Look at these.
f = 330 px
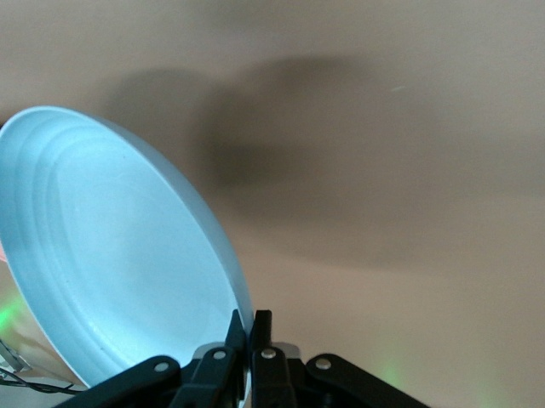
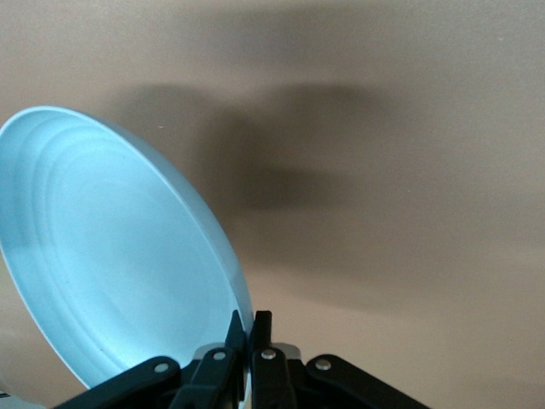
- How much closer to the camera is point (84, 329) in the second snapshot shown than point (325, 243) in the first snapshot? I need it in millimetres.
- 97 mm
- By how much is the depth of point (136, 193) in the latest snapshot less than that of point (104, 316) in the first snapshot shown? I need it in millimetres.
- 44 mm
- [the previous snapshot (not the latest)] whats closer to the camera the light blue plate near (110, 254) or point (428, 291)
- the light blue plate near (110, 254)
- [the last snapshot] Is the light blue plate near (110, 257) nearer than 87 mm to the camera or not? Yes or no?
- no
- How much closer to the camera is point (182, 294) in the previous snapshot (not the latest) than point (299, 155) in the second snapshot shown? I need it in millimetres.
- 63 mm
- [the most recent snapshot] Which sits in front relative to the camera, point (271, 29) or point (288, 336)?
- point (271, 29)
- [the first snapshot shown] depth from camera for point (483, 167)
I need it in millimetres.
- 242 mm
